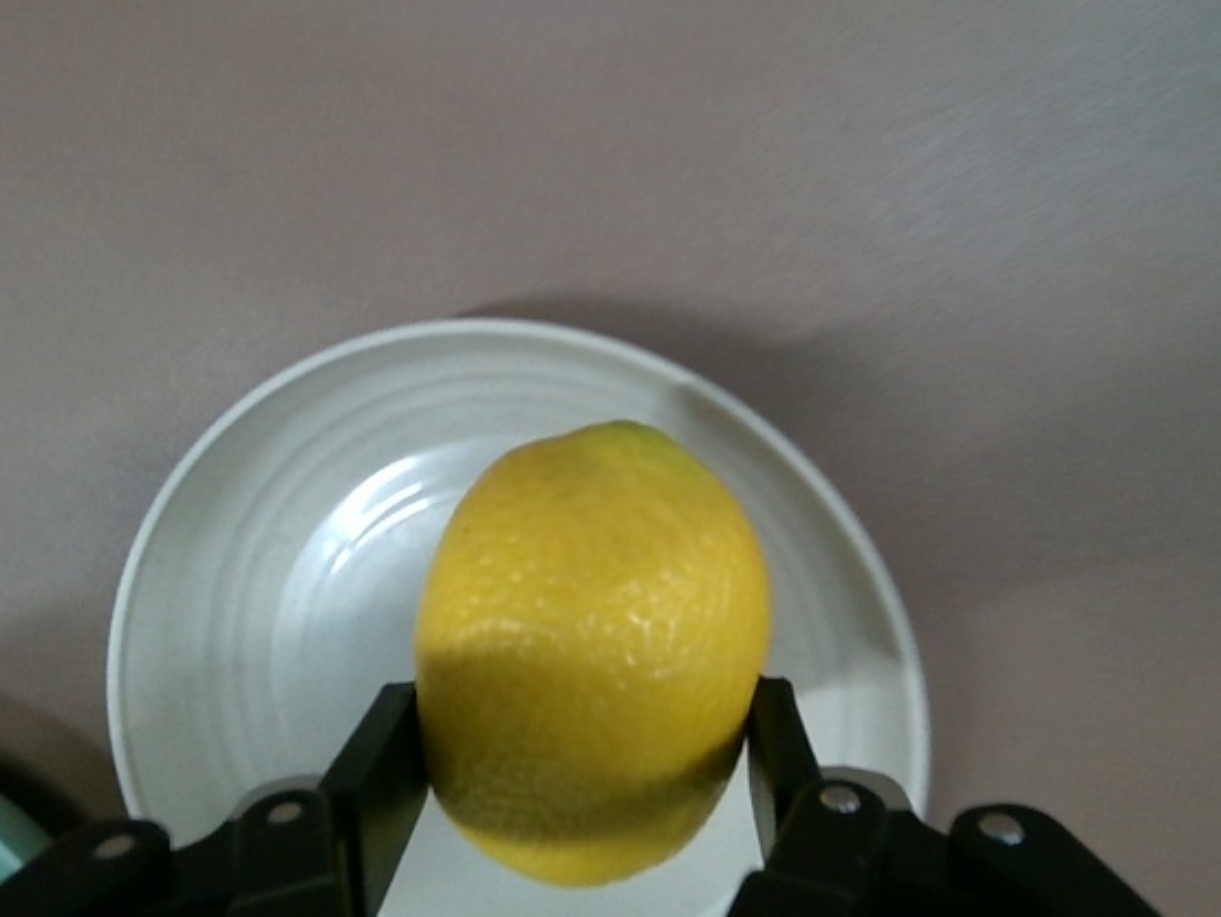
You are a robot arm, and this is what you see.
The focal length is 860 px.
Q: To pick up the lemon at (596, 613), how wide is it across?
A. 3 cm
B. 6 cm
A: B. 6 cm
